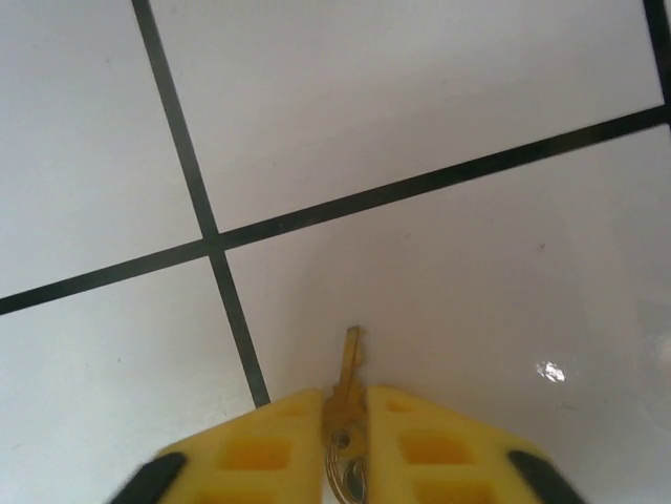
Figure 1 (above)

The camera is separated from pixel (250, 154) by 9.0 cm.
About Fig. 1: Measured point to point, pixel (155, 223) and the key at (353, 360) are 5.5 cm apart.
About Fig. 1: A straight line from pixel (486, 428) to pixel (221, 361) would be 5.9 cm long.
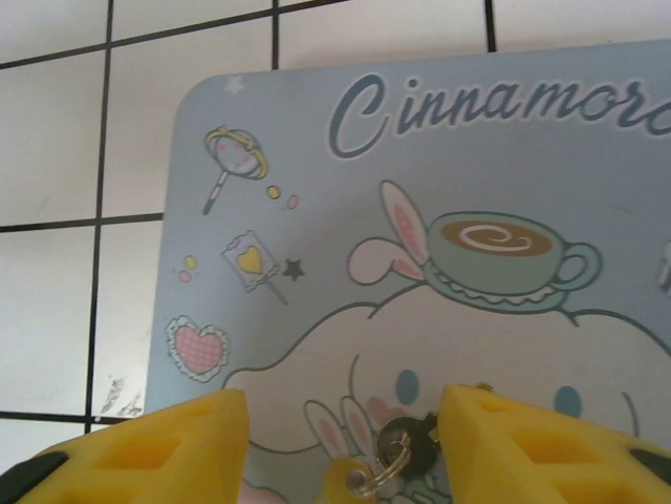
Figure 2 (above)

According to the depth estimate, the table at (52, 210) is 22.5 cm from the camera.
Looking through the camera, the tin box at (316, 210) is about 10.8 cm away.
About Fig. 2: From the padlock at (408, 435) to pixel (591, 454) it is 4.2 cm.
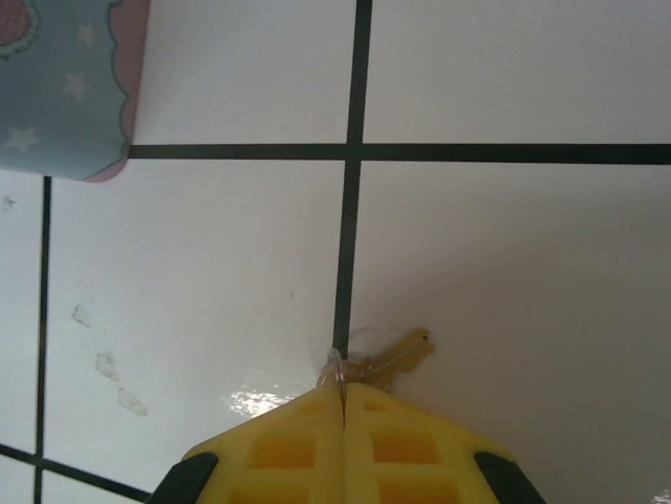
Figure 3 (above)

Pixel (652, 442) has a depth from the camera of 8.0 cm.
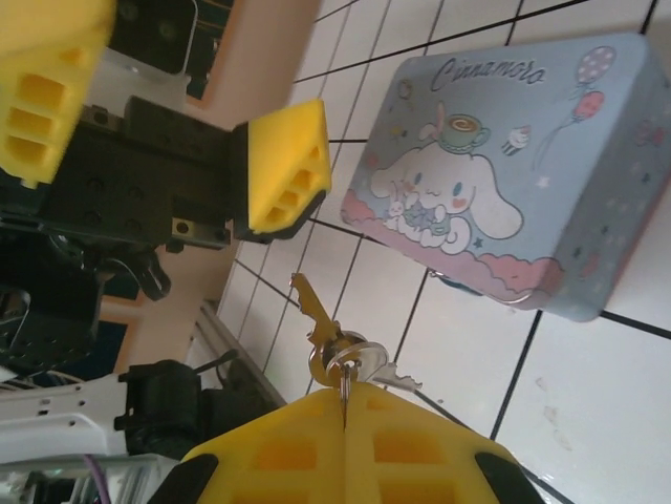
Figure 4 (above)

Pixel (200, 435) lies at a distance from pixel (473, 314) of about 29.8 cm.
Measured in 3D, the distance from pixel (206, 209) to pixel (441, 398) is 20.6 cm.
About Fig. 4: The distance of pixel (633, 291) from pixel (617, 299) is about 0.9 cm.
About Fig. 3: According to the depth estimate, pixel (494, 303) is 8.8 cm from the camera.
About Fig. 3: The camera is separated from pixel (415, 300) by 9.3 cm.
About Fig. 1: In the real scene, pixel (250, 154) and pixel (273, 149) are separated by 0.5 cm, point to point.
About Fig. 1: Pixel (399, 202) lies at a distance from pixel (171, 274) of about 5.4 cm.
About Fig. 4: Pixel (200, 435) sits 41.4 cm from the camera.
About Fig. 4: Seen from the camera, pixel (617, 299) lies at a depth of 22.0 cm.
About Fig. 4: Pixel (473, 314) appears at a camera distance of 29.0 cm.
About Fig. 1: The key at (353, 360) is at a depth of 9.2 cm.
